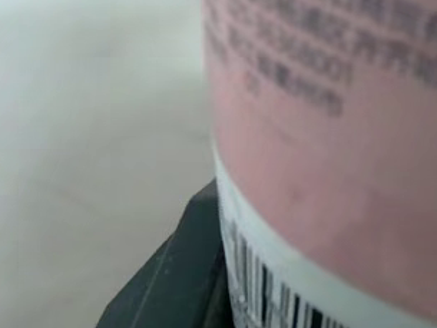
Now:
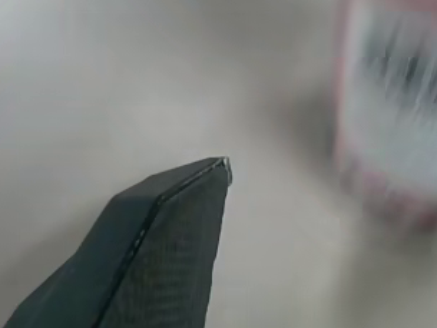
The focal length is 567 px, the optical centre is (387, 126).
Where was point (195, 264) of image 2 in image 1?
on the gripper
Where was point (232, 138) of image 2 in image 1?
hidden
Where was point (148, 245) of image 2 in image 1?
on the gripper
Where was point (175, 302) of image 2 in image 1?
on the gripper
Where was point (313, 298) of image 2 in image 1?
out of view
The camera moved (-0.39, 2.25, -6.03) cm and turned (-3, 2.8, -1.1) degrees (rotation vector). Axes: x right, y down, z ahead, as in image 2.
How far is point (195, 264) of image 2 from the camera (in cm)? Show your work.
In image 1: it moves with the camera, so can't triangulate
Depth: about 8.3 cm
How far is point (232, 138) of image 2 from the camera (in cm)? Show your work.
In image 1: hidden, so can't triangulate
Depth: about 15.9 cm
